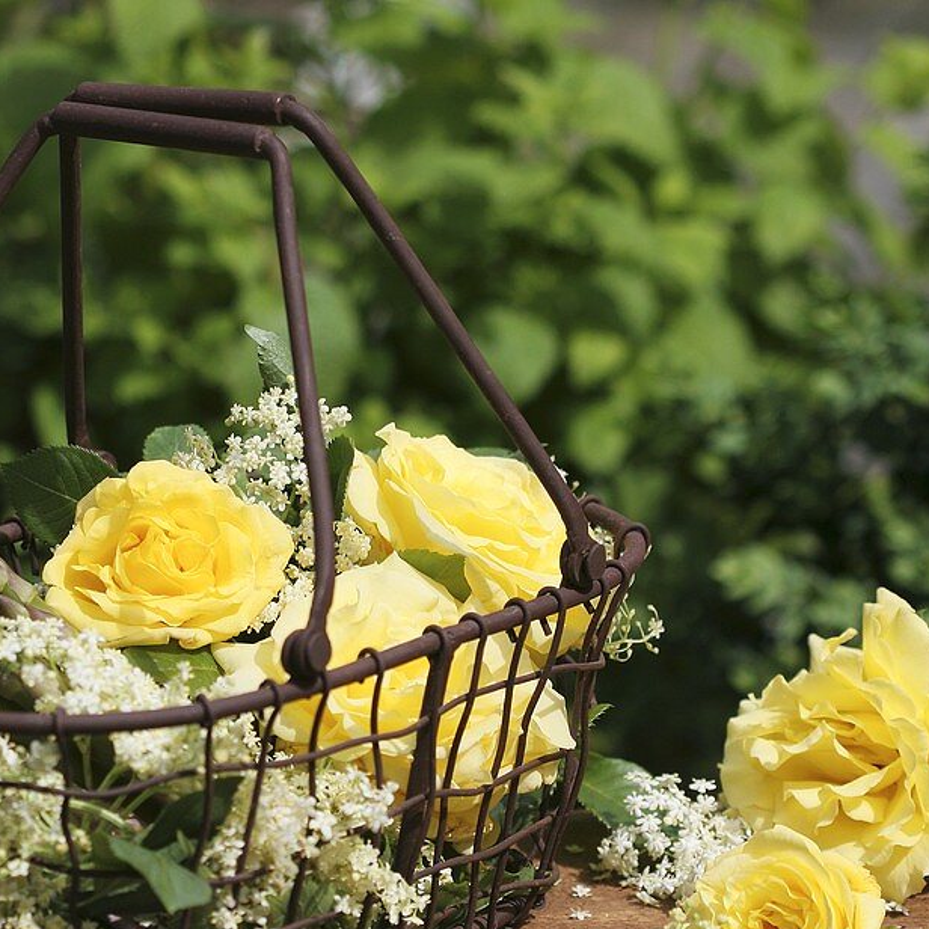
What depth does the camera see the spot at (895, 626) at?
86.5 centimetres
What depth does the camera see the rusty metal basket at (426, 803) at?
77.7 centimetres
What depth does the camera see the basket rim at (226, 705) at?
72.2 centimetres
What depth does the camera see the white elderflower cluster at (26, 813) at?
73.8 centimetres
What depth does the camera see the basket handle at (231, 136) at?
77.9 centimetres
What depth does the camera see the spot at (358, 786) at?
75.9 centimetres
